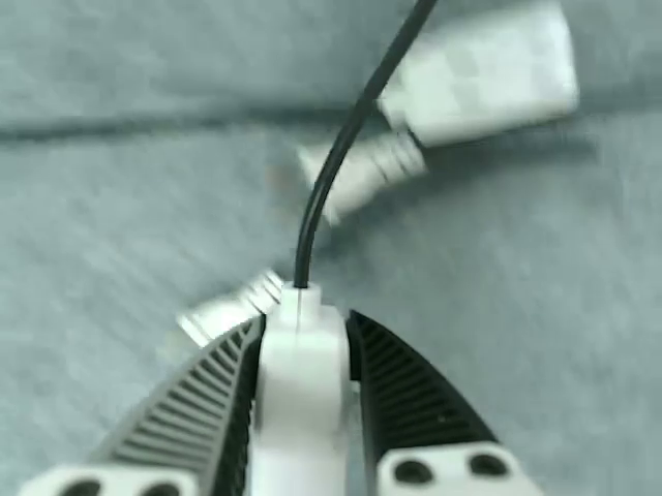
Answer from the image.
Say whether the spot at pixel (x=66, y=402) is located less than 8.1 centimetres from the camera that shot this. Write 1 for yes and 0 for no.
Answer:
0
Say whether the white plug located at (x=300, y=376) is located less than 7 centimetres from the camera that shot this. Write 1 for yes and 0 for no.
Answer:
0
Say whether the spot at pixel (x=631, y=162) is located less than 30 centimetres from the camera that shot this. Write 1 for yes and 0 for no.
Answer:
1
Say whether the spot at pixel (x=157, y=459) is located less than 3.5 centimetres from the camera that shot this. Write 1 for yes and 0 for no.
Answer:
0
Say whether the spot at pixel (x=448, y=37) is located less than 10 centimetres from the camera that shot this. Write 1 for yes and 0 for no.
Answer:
0
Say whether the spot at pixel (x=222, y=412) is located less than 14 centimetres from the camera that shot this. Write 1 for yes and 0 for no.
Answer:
1
